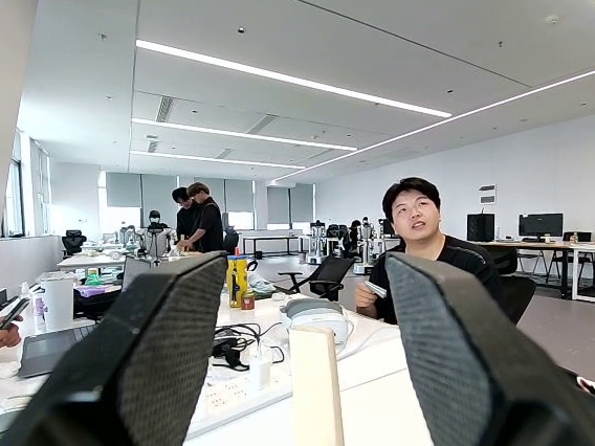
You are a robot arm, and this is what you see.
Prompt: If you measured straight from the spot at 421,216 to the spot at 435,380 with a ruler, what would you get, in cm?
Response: about 101.6 cm

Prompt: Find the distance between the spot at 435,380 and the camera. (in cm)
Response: about 6.7 cm

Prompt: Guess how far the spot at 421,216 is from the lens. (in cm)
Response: about 101.2 cm

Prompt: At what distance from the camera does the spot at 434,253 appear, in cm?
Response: about 102.8 cm

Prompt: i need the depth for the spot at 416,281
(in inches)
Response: about 3.0 in

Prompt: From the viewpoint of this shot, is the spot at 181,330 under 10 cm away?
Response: yes

